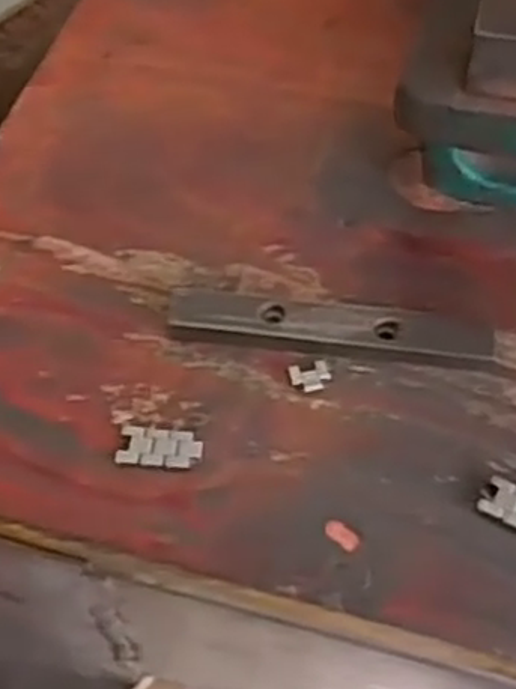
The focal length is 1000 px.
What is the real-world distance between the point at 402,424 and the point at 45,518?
0.11m

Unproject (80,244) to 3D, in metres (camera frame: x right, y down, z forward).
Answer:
(-0.063, -0.036, 0.349)

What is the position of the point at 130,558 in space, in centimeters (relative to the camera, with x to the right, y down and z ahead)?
(-3.7, 6.1, 29.0)

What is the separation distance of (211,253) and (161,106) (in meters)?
0.08

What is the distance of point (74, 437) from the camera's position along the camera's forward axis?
30.3cm

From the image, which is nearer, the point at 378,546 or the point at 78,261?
the point at 378,546

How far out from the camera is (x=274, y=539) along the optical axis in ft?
0.93

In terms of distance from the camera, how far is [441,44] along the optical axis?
0.27 m

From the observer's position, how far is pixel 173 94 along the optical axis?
391 millimetres

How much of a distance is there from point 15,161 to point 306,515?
181mm

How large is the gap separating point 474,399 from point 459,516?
4.0cm

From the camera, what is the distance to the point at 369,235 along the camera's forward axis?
34.7 centimetres

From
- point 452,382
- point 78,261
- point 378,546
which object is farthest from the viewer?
point 78,261

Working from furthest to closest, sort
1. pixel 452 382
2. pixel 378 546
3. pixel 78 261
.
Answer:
pixel 78 261 > pixel 452 382 > pixel 378 546

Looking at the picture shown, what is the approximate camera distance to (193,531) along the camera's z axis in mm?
285

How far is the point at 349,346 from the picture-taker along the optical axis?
31.5 centimetres

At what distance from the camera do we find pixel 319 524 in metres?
0.29

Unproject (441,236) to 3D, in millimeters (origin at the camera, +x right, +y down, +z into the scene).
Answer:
(64, -38, 347)

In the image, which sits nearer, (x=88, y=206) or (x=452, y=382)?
(x=452, y=382)

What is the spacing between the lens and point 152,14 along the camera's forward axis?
0.42 metres

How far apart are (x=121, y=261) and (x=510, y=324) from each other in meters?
0.13

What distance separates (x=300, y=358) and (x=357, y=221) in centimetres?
6.2

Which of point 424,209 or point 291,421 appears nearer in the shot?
point 291,421
